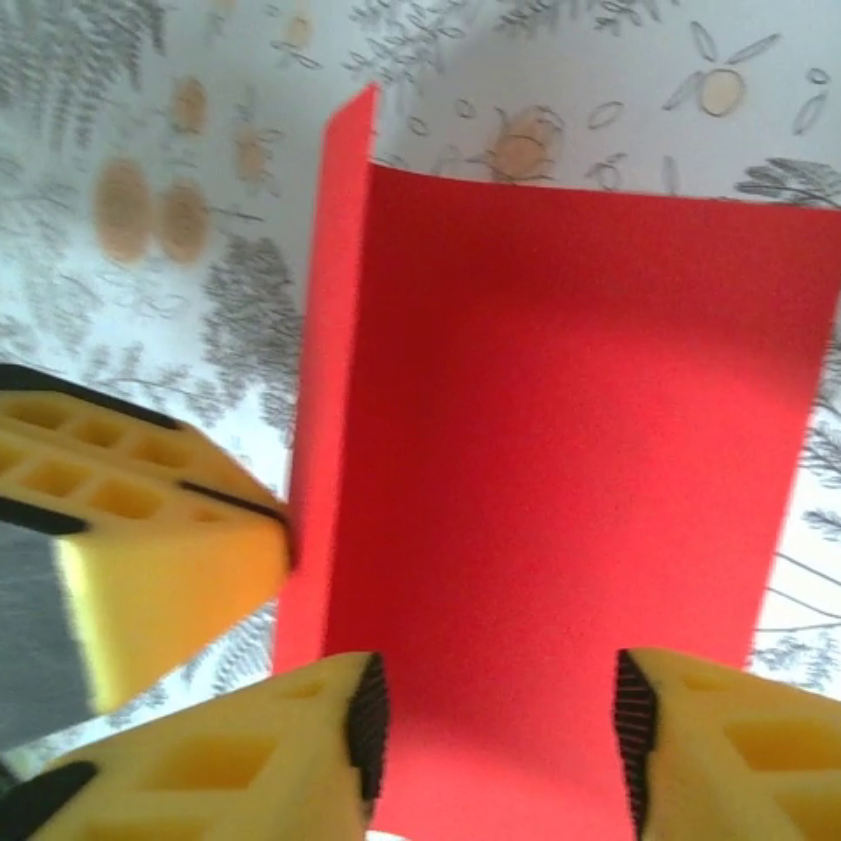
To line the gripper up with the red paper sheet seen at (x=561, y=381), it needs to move 1.6 centimeters right.
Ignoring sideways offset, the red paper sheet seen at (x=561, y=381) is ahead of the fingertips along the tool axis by 8.5 centimeters.
